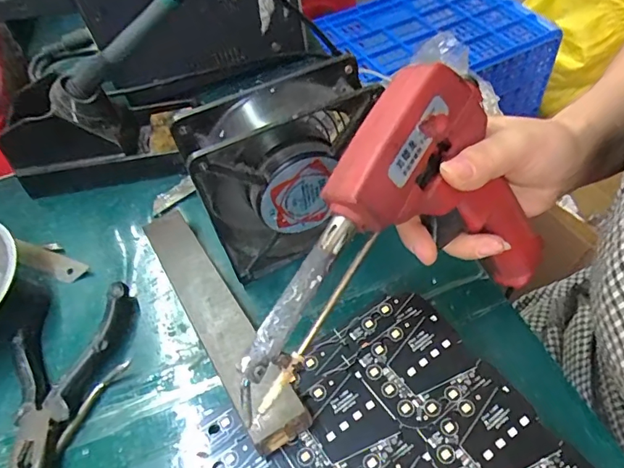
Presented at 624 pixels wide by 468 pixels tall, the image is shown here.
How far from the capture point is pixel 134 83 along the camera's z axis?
1.465 ft

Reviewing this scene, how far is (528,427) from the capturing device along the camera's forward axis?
222 mm

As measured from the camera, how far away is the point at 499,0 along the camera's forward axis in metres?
1.19

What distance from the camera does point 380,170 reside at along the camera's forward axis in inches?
8.13

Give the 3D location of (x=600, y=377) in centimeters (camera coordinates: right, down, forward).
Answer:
(20.8, 10.3, 32.2)

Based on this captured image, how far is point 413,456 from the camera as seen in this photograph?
0.22m

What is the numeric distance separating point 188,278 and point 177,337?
0.04 metres

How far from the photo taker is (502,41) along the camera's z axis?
1.08m

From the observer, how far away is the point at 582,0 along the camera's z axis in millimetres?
1170

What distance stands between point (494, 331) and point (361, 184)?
159 mm

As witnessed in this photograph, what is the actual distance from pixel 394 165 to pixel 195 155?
104 mm

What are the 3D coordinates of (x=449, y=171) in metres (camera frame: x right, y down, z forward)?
(0.062, -0.028, 0.213)

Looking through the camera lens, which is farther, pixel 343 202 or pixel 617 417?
pixel 617 417

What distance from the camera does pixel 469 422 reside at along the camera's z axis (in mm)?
227

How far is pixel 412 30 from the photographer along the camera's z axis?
1143 mm

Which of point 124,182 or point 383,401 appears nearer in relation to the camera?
point 383,401

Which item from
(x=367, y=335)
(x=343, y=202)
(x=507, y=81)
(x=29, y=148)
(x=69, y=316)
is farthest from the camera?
(x=507, y=81)

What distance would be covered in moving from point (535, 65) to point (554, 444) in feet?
3.50

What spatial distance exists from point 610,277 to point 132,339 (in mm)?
288

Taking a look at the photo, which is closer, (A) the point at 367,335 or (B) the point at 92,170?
(A) the point at 367,335

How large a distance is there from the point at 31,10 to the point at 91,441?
32.1 cm

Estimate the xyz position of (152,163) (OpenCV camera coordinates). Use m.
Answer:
(-0.131, -0.057, 0.404)

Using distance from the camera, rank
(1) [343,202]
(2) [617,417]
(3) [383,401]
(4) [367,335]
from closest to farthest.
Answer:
(1) [343,202]
(3) [383,401]
(4) [367,335]
(2) [617,417]
